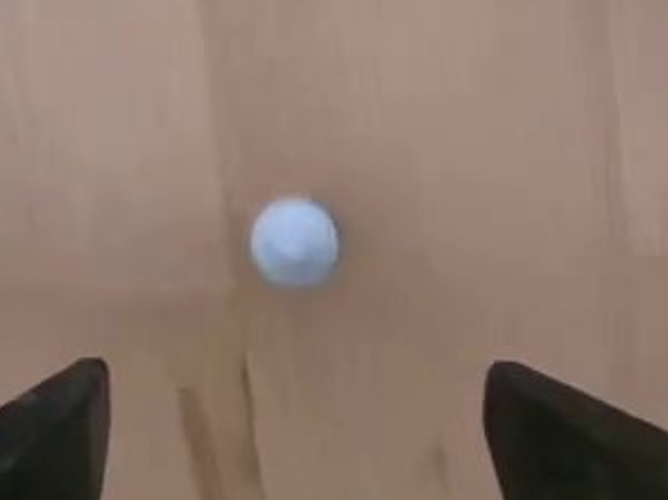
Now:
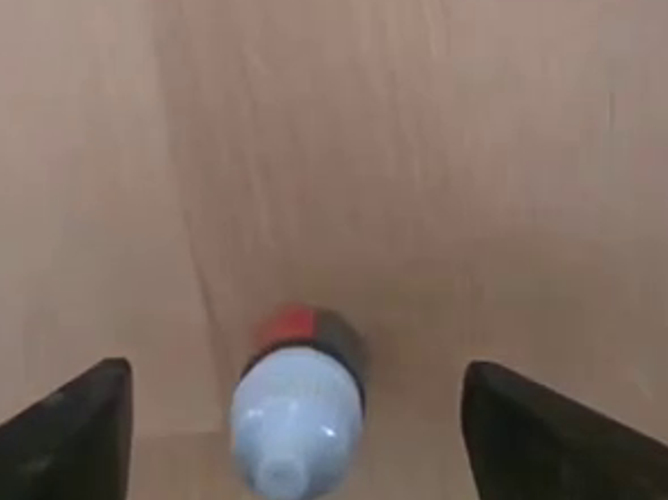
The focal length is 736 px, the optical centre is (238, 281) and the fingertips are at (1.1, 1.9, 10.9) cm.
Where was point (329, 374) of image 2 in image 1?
[317, 212]
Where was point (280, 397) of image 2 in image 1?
[287, 219]
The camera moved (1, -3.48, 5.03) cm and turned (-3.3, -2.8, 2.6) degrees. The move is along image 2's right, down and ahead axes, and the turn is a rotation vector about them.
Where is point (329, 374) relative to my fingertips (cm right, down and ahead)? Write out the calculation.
Match in image 1: (317, 212)
Lens distortion: small
Corrected for the turn = (317, 212) rotated by (3.3, 2.8, -2.6) degrees = (350, 164)
Parallax in y = 164 − 374 = -210 px
Pixels from centre = 164 − 281 = -117 px
Depth = (focal length × move down − pixels from centre × move ahead) / parallax = (736 × (-3.48) − (-117) × 5.03) / (-210) = (-2561.28 − (-588.51)) / (-210) = -1972.77 / (-210) = 9.4 cm
Right of the camera = (x − centre x) × depth / focal length = (329 − 238) × 9.4 / 736 = 1.2 cm
Down from the camera = (y − centre y) × depth / focal length = (374 − 281) × 9.4 / 736 = 1.2 cm
Offset = (right, down, depth) − fingertips = (1.2, 1.2, 9.4) − (1.1, 1.9, 10.9) = (0.1, -0.7, -1.5) cm
Between the fingers? maybe
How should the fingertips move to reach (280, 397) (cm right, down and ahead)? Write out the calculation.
Match in image 1: (287, 219)
Lens distortion: small
Corrected for the turn = (287, 219) rotated by (3.3, 2.8, -2.6) degrees = (320, 173)
Parallax in y = 173 − 397 = -224 px
Pixels from centre = 173 − 281 = -108 px
Depth = (focal length × move down − pixels from centre × move ahead) / parallax = (736 × (-3.48) − (-108) × 5.03) / (-224) = (-2561.28 − (-543.24)) / (-224) = -2018.04 / (-224) = 9.0 cm
Right of the camera = (x − centre x) × depth / focal length = (280 − 238) × 9.0 / 736 = 0.5 cm
Down from the camera = (y − centre y) × depth / focal length = (397 − 281) × 9.0 / 736 = 1.4 cm
Offset = (right, down, depth) − fingertips = (0.5, 1.4, 9.0) − (1.1, 1.9, 10.9) = (-0.6, -0.5, -1.9) cm
Between the fingers? maybe
